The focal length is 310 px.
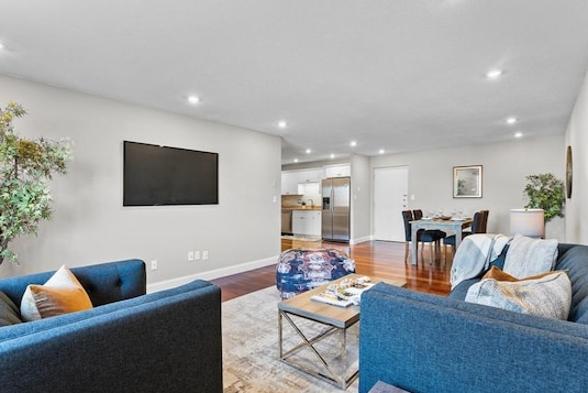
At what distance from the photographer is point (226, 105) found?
3862 millimetres

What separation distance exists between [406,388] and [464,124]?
191 inches

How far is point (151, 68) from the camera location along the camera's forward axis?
9.32ft

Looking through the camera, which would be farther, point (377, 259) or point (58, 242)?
point (377, 259)

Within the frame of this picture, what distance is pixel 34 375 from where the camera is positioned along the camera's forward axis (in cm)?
79

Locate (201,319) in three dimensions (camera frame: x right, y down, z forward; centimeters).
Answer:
(-37, 49, 122)

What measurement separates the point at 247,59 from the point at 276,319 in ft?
7.79

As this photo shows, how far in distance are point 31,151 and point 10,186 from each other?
313mm

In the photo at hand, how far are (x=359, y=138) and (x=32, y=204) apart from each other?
493cm

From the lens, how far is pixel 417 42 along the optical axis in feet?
7.87

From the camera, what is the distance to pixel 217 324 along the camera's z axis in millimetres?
1285

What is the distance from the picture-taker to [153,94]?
3.47 meters

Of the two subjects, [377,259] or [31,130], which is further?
[377,259]

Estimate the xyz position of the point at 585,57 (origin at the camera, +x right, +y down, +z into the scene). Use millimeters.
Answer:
(2451, -1159, 2640)

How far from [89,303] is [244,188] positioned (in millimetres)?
3634

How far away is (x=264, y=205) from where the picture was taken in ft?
17.7

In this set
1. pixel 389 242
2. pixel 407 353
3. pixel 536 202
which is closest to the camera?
pixel 407 353

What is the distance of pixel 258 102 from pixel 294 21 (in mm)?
1709

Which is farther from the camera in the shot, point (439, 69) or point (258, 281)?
point (258, 281)

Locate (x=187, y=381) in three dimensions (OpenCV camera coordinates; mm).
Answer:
(-405, 703, 1151)

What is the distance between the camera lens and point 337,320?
1.87 metres

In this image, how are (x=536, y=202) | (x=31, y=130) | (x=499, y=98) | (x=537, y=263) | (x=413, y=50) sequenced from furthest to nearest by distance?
1. (x=536, y=202)
2. (x=499, y=98)
3. (x=31, y=130)
4. (x=413, y=50)
5. (x=537, y=263)

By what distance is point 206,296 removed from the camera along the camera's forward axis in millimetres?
1242
